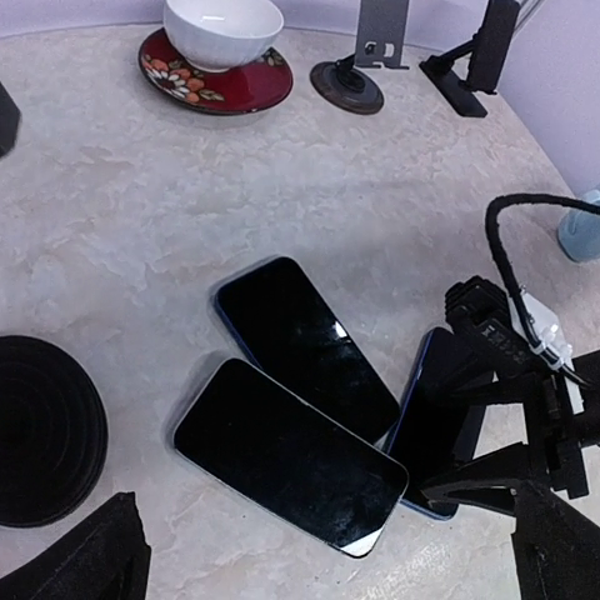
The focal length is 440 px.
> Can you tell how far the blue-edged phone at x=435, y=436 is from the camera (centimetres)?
30.9 centimetres
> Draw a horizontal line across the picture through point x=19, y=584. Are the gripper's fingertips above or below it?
above
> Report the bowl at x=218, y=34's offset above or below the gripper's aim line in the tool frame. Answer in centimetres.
up by 14.9 centimetres
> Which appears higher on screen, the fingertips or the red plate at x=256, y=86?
the red plate at x=256, y=86
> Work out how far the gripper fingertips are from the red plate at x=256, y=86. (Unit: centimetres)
41.3 centimetres
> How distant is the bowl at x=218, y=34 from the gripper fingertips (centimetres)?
37.2 centimetres
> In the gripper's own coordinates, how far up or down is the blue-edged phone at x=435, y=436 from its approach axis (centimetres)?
down by 13.9 centimetres
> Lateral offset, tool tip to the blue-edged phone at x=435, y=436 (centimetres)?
right by 8.2 centimetres
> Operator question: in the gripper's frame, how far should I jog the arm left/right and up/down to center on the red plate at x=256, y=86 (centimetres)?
left by 6.6 centimetres, up by 10.2 centimetres
